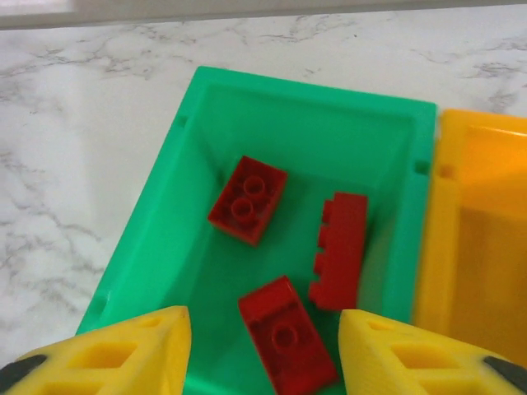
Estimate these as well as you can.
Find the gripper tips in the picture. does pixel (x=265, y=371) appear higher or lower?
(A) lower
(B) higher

(A) lower

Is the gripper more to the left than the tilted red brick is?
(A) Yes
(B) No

(A) Yes

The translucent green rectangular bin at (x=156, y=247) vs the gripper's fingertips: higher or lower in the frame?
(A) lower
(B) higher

(B) higher

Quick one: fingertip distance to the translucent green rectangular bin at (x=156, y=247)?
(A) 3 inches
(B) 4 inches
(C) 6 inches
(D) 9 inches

(A) 3 inches

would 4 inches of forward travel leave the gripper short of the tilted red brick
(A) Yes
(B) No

(B) No

